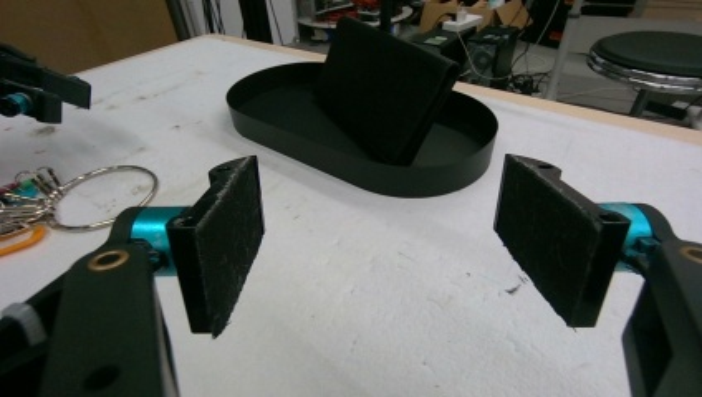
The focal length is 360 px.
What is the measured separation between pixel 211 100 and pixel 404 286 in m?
0.369

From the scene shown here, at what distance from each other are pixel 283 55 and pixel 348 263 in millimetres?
467

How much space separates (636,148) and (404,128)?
0.217 m

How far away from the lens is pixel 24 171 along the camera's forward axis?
1.120ft

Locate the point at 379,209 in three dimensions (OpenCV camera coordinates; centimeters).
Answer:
(2.2, 0.9, 27.7)

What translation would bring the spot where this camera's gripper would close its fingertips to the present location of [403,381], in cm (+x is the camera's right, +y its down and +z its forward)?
(1.7, 8.3, 6.3)

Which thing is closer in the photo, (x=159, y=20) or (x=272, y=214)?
(x=272, y=214)

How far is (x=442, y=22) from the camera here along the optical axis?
1.734m

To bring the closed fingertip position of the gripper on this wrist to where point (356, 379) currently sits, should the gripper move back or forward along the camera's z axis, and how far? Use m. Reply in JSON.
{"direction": "forward", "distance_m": 0.066}

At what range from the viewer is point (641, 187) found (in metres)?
0.281

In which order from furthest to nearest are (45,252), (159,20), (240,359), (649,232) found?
(159,20) > (45,252) > (240,359) > (649,232)

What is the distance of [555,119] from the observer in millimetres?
374

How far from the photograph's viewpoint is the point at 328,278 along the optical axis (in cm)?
22.7

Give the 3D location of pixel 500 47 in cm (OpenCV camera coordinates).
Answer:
(67.8, -68.3, 161.8)

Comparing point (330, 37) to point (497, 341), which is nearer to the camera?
point (497, 341)

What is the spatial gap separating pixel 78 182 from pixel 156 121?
12.2 cm

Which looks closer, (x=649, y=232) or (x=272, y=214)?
(x=649, y=232)

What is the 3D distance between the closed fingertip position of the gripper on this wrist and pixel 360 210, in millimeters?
164

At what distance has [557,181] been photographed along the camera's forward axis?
0.091 meters

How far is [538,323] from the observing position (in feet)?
0.642

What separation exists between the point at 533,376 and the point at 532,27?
2.714 m

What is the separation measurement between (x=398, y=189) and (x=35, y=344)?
0.243m

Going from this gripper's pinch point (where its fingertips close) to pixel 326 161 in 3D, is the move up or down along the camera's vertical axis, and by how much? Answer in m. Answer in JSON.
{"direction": "up", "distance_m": 0.038}

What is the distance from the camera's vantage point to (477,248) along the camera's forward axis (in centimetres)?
24.0

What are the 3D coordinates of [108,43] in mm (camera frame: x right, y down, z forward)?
(-1149, -732, 1692)

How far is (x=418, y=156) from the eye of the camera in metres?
0.333

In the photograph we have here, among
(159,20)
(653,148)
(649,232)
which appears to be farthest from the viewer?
(159,20)
